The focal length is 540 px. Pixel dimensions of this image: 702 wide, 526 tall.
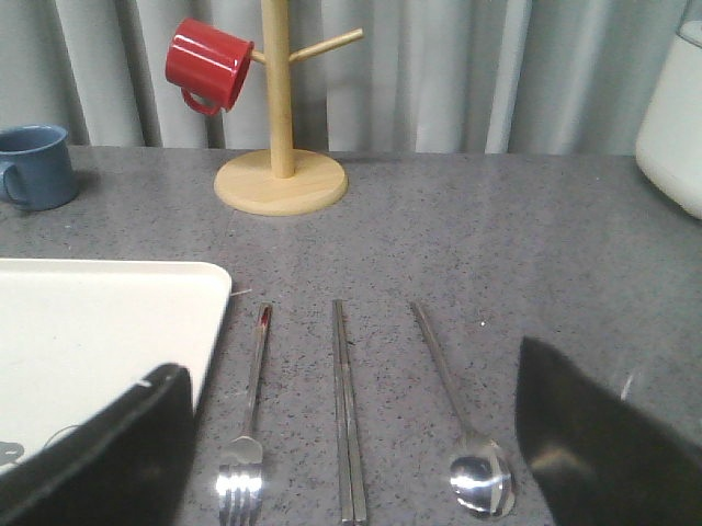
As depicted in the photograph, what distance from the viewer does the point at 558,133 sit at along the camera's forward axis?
27.68 inches

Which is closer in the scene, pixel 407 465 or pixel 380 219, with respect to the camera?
pixel 407 465

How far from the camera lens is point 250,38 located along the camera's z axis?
65.7 centimetres

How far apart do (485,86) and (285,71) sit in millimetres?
265

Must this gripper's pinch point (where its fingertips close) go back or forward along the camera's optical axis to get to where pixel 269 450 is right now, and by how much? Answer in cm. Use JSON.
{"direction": "forward", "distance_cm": 21.2}

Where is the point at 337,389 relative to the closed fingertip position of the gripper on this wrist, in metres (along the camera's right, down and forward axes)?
(-0.010, 0.062, 0.249)

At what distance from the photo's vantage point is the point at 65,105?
2.296 ft

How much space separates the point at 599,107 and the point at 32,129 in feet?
2.169

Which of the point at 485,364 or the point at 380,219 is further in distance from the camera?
the point at 380,219

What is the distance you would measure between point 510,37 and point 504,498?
1.676 feet

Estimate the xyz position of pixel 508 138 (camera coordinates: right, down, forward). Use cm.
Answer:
(20.9, -14.5, 70.5)

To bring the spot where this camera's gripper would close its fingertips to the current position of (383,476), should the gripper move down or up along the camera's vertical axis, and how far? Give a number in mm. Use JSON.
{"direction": "down", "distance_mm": 99}

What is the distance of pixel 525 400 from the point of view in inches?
4.38

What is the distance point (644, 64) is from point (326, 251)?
18.15 inches

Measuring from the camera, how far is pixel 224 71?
523mm

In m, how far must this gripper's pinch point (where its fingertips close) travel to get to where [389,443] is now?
0.235

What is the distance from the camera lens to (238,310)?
17.06 inches

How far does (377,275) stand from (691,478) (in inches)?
16.12

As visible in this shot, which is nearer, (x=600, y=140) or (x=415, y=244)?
(x=415, y=244)

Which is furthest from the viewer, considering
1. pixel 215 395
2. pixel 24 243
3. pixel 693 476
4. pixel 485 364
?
pixel 24 243

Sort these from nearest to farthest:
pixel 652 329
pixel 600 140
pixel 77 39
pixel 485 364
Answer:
pixel 485 364 < pixel 652 329 < pixel 77 39 < pixel 600 140

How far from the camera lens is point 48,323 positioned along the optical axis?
41.3 centimetres

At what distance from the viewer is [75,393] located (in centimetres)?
35.9

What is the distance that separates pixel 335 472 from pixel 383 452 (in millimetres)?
32

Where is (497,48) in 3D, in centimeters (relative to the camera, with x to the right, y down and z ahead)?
(18.0, -24.2, 65.3)

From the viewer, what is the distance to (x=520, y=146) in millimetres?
721

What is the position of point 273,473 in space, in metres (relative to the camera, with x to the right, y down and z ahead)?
(-0.043, 0.130, 0.316)
